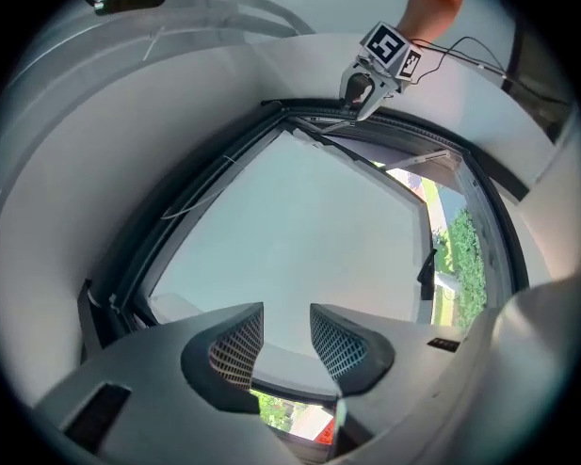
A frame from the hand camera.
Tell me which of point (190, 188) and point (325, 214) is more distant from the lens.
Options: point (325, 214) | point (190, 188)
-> point (325, 214)
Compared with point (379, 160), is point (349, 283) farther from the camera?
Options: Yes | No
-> No
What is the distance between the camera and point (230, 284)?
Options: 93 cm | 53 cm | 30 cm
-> 30 cm
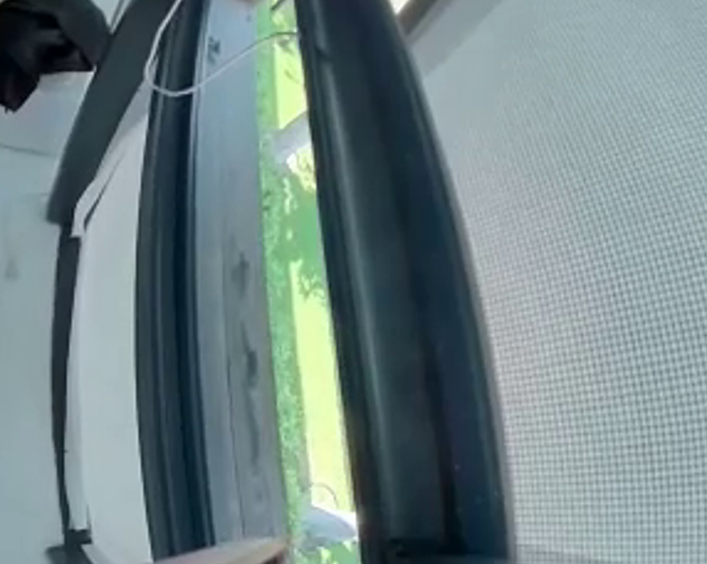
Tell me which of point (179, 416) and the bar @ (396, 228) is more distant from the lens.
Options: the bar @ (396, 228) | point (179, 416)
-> point (179, 416)
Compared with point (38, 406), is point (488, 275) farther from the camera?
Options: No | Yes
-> No
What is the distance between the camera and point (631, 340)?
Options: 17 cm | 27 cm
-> 27 cm
